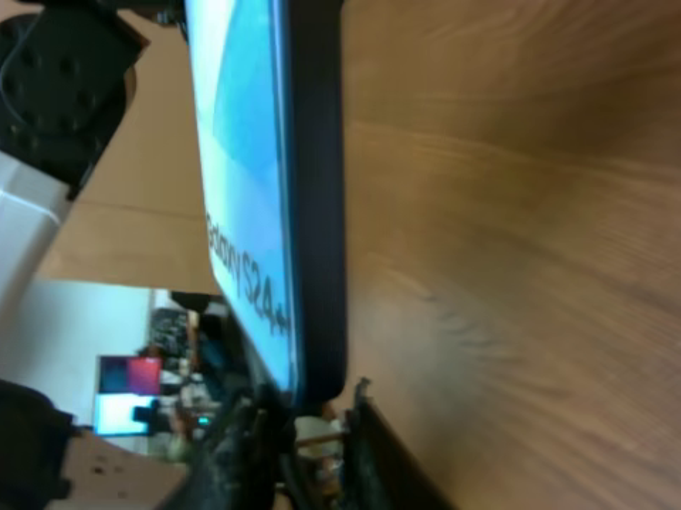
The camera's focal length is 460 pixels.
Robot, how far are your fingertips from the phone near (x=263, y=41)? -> 2.9 inches
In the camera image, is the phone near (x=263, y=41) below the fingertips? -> no
